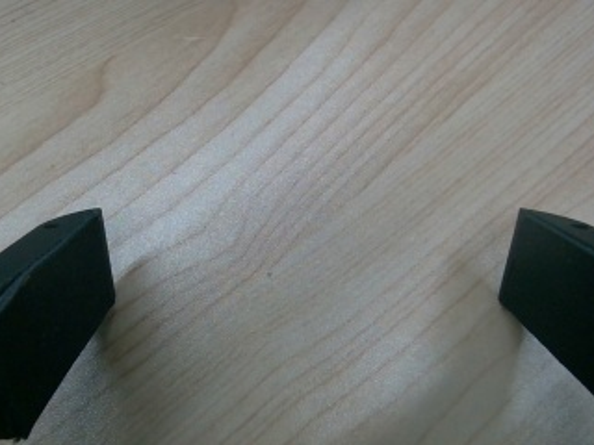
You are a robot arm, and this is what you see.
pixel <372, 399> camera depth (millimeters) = 98
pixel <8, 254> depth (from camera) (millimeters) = 66
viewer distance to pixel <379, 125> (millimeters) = 132
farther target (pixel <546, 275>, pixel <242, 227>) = pixel <242, 227>
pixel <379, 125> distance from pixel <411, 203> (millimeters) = 29
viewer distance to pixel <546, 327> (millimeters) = 82
